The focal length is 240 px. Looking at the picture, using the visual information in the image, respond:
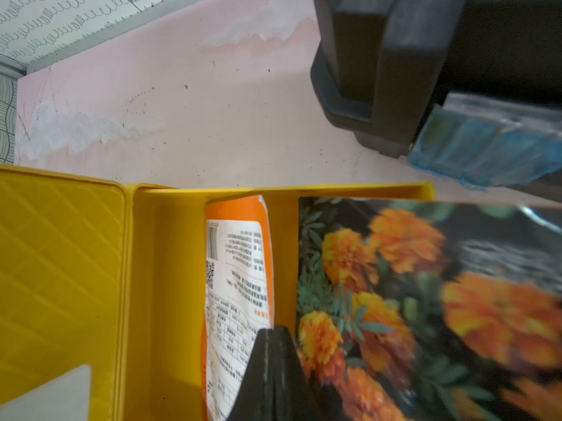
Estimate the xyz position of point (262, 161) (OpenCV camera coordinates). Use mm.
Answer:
(-21, -51, 263)

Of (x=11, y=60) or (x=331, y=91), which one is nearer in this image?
(x=331, y=91)

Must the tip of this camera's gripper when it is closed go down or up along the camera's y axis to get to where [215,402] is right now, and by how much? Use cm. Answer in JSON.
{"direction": "down", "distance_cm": 4.9}

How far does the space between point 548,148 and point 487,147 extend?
15mm

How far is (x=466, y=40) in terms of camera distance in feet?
0.218

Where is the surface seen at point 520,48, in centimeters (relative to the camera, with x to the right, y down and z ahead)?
(6.3, -4.0, 6.4)

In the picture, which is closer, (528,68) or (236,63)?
(528,68)

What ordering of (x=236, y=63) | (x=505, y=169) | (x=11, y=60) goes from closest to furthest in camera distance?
(x=505, y=169), (x=236, y=63), (x=11, y=60)

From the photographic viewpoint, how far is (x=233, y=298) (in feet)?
0.389

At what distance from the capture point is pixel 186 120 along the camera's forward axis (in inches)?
11.97

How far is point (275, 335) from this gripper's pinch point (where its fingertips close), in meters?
0.010

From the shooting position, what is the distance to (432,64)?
6.8 cm

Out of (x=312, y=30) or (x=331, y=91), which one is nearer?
(x=331, y=91)

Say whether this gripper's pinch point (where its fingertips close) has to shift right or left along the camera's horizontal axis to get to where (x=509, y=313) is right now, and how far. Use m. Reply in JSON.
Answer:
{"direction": "right", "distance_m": 0.075}

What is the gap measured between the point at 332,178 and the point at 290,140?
0.060 m

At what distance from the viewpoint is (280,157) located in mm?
256

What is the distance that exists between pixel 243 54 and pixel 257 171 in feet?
0.438

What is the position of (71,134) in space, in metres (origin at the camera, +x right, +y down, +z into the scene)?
(-0.369, -0.125, 0.396)

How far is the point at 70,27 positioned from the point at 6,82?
0.252 meters

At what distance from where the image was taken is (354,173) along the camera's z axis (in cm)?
22.8

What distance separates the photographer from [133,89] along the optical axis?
34.4cm

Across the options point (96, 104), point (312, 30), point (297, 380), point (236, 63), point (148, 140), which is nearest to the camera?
point (297, 380)

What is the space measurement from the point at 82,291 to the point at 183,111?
10.28 inches

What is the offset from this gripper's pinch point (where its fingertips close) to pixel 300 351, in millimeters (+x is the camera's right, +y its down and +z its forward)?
(14, 24, 37)

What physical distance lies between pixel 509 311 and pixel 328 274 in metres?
0.069

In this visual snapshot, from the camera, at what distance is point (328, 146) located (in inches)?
9.35

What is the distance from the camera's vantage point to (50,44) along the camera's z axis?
0.435 m
